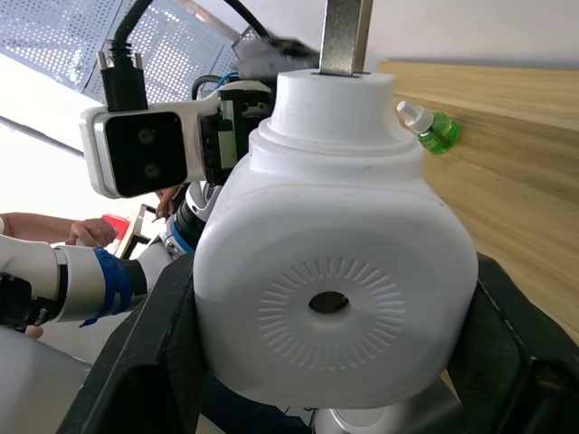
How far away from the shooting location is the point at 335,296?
0.246 feet

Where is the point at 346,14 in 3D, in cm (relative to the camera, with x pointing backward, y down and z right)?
(-6.7, -3.9, 1.0)

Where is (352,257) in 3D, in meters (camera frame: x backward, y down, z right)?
(-0.067, 0.007, 0.011)

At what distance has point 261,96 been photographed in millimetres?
192

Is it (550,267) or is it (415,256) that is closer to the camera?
(415,256)

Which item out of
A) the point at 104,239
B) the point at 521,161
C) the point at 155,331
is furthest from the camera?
the point at 104,239

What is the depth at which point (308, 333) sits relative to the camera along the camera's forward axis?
0.249 ft

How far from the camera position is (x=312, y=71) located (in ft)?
0.252

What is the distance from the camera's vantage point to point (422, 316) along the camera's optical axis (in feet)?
0.235

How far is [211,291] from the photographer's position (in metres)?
0.069

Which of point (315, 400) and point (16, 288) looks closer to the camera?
point (315, 400)

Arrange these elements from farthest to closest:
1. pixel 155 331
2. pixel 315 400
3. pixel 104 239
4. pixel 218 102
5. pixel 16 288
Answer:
pixel 104 239 → pixel 16 288 → pixel 218 102 → pixel 315 400 → pixel 155 331

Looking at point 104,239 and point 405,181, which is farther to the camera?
point 104,239

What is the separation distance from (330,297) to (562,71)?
391 mm

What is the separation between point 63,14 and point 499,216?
135.6cm

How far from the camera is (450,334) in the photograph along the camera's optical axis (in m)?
0.074

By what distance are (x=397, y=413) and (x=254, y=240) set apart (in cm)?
37.3

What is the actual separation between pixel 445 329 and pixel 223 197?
0.176 ft

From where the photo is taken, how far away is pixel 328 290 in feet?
0.232

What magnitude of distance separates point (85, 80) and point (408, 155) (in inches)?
56.53

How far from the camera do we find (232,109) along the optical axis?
0.608 ft

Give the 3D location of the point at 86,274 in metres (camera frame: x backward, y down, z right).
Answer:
(-0.300, 0.049, -0.177)

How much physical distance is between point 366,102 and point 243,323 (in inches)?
1.95
